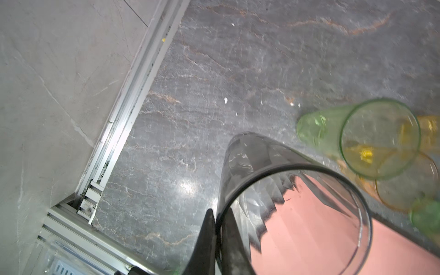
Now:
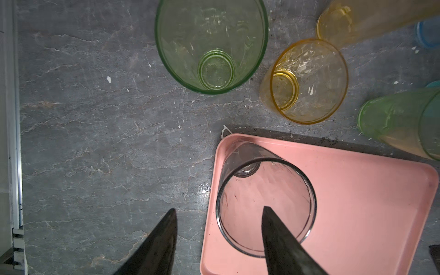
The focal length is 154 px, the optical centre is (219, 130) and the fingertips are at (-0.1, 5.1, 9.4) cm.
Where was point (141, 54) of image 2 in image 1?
[258, 92]
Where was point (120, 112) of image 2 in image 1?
[223, 128]
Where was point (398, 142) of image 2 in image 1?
out of view
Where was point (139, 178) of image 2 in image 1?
[215, 184]
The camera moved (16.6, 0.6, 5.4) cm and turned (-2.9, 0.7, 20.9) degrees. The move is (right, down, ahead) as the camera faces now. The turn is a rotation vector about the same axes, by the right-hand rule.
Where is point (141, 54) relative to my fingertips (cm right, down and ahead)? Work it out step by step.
Match in image 1: (258, 92)
Lens distortion: small
Without the rotation = (258, 92) rotated by (2.9, -0.7, -20.9) degrees = (239, 73)
Shift in x = 239 - 141 = 98 px
Pixels from centre = 239 - 219 = 20 px
Depth = (focal length · move right - pixels from centre · move ahead) / shift = (154 · 16.6 - 20 · 5.4) / 98 = (2556.4 - 108) / 98 = 2448.4 / 98 = 25.0 cm
Right of the camera ≈ -12.8 cm
Down from the camera ≈ -11.5 cm
Offset = (right, down, depth) - fingertips = (-12.8, -11.5, 25.0) - (-0.1, 5.1, 9.4) = (-12.7, -16.6, 15.6) cm
Between the fingers? no
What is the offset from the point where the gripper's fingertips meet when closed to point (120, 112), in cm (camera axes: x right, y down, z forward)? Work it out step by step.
Match in image 1: (223, 128)
Lens distortion: small
Without the rotation = (223, 128) rotated by (2.9, -0.7, -20.9) degrees = (219, 119)
Shift in x = 219 - 120 = 99 px
Pixels from centre = 219 - 219 = 0 px
Depth = (focal length · move right - pixels from centre · move ahead) / shift = (154 · 16.6 - 0 · 5.4) / 99 = (2556.4 - 0) / 99 = 2556.4 / 99 = 25.8 cm
Right of the camera = (x - centre x) · depth / focal length = (120 - 219) · 25.8 / 154 = -16.6 cm
Down from the camera = (y - centre y) · depth / focal length = (112 - 130) · 25.8 / 154 = -3.0 cm
Offset = (right, down, depth) - fingertips = (-16.6, -3.0, 25.8) - (-0.1, 5.1, 9.4) = (-16.5, -8.1, 16.4) cm
Between the fingers? no
